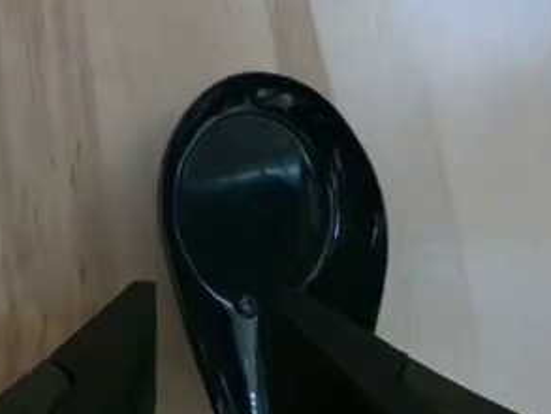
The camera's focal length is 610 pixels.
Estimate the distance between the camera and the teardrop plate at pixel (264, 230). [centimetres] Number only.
12
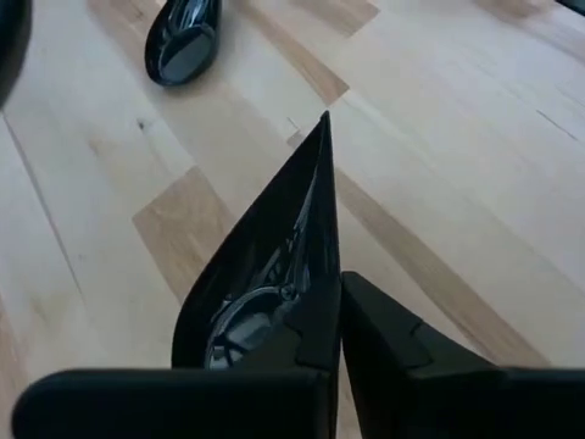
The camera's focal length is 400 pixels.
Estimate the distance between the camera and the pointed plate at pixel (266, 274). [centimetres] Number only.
12
